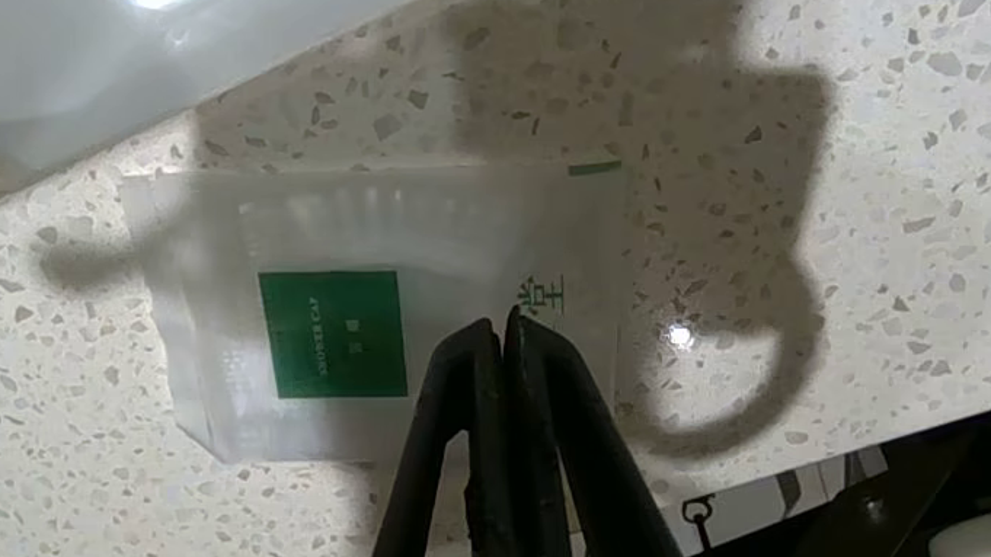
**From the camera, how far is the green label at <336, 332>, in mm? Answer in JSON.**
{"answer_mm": 195}

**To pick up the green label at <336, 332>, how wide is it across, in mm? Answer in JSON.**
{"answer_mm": 28}

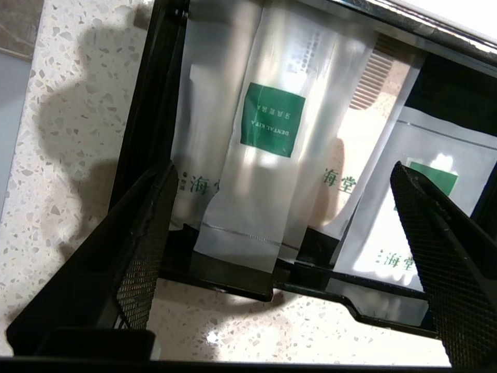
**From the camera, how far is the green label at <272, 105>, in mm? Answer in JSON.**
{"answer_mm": 154}

